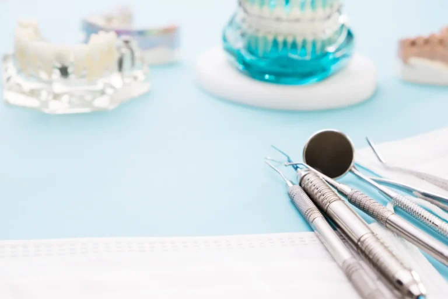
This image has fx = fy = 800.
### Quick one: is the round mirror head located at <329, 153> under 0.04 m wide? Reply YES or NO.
YES.

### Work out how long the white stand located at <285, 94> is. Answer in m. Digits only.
0.10

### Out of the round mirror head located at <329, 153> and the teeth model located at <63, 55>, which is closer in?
round mirror head

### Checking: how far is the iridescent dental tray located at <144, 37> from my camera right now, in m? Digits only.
0.47

